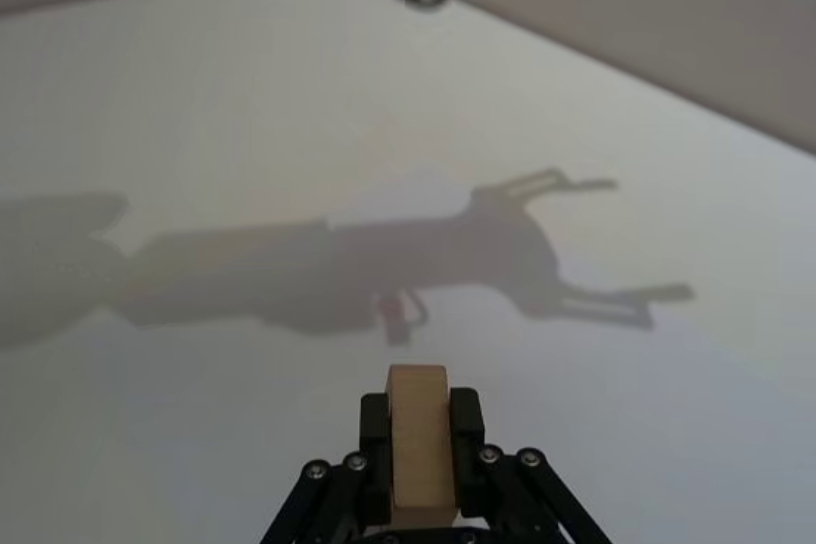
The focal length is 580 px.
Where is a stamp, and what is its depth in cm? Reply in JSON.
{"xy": [419, 447], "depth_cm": 15.7}
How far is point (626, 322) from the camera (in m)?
0.27
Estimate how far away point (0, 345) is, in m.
0.25
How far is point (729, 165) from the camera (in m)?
0.36
